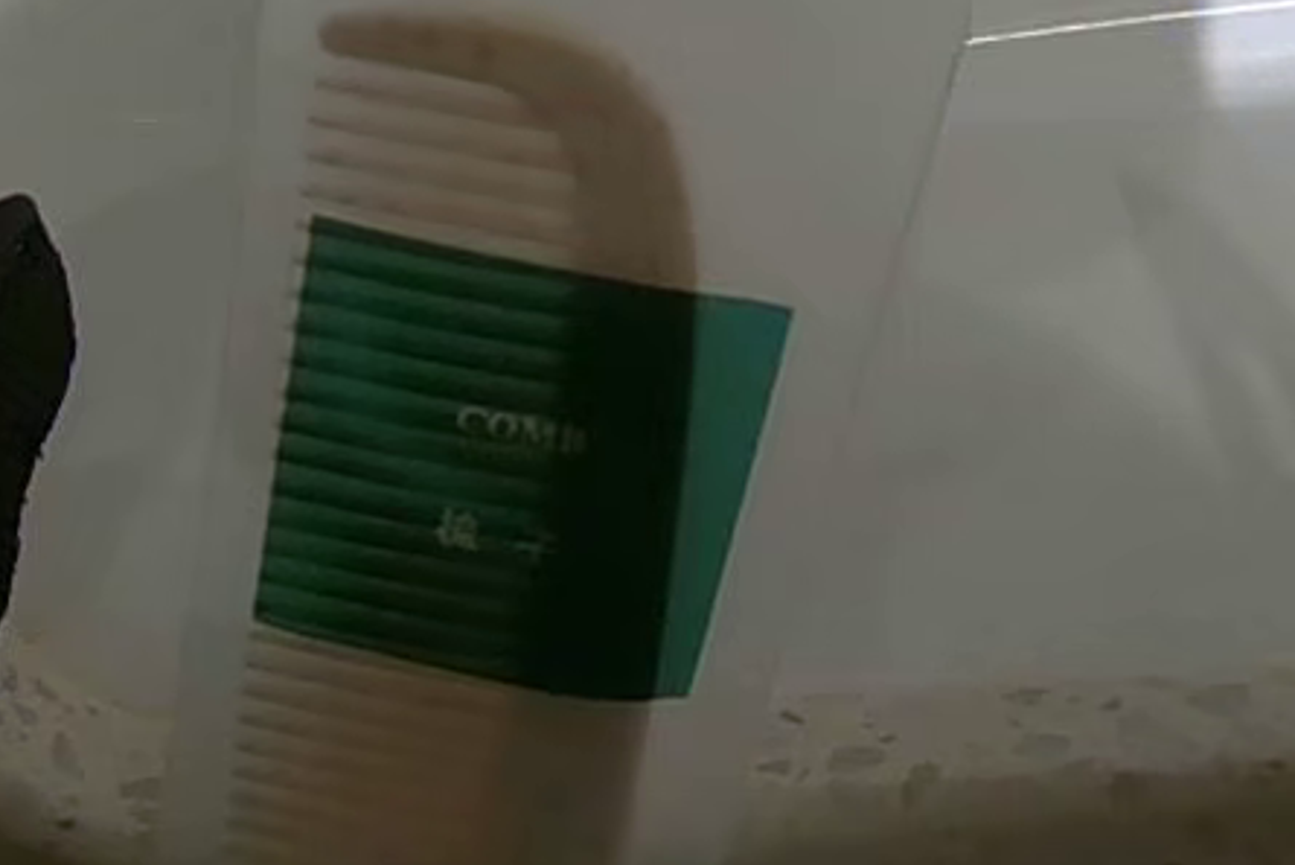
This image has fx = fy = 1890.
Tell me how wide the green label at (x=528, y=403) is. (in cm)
2.8 cm
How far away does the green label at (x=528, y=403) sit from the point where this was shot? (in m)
0.114 m
